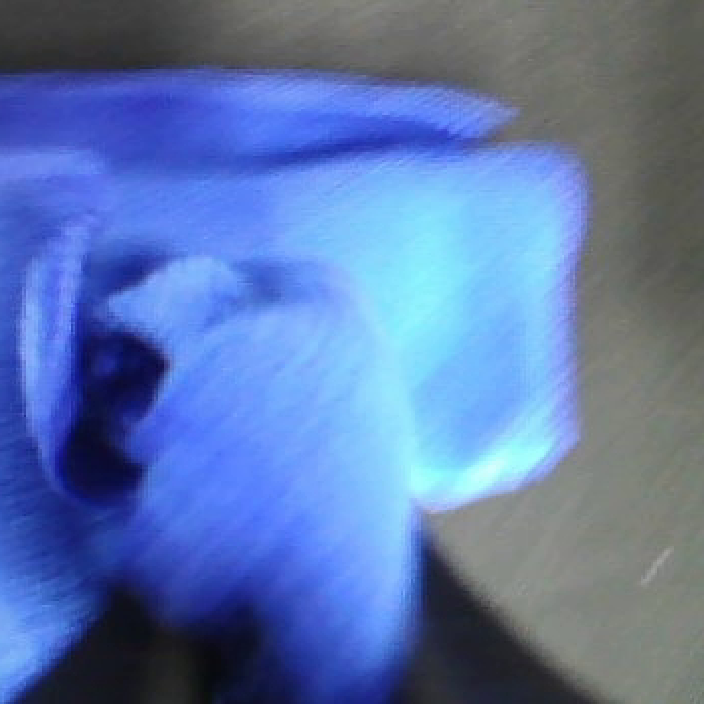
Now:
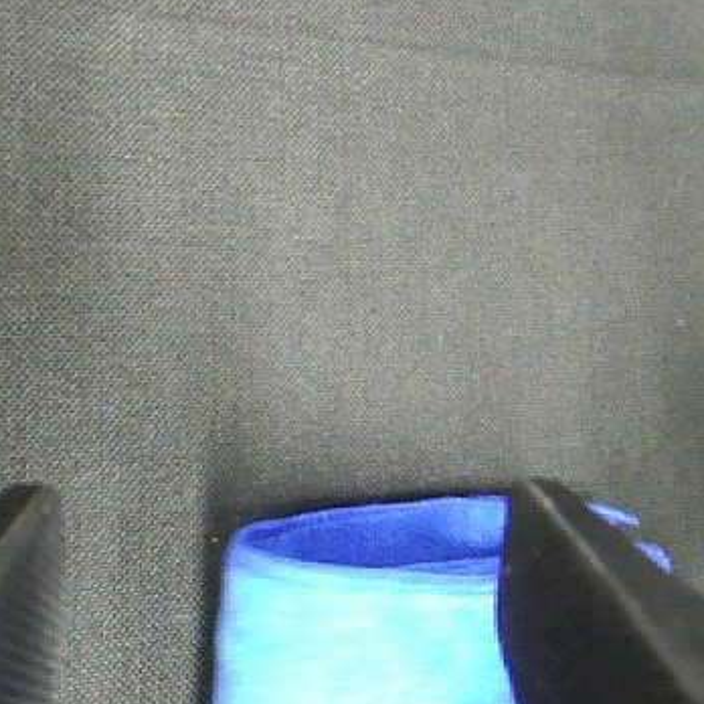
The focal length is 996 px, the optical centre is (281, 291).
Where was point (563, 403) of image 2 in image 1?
out of view
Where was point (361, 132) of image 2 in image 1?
out of view
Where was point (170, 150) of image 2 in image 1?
out of view
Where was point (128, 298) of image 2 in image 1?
out of view
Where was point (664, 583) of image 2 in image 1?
on the gripper
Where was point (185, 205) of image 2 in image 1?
out of view
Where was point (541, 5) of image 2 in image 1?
out of view
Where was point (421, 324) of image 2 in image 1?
out of view
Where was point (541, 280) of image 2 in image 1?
out of view
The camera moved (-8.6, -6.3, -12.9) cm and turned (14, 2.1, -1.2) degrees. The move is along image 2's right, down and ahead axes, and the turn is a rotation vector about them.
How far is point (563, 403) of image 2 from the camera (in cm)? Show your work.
In image 1: out of view, so can't triangulate
Depth by eye ≈ 36.6 cm
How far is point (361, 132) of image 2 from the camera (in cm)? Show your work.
In image 1: out of view, so can't triangulate
Depth by eye ≈ 34.2 cm
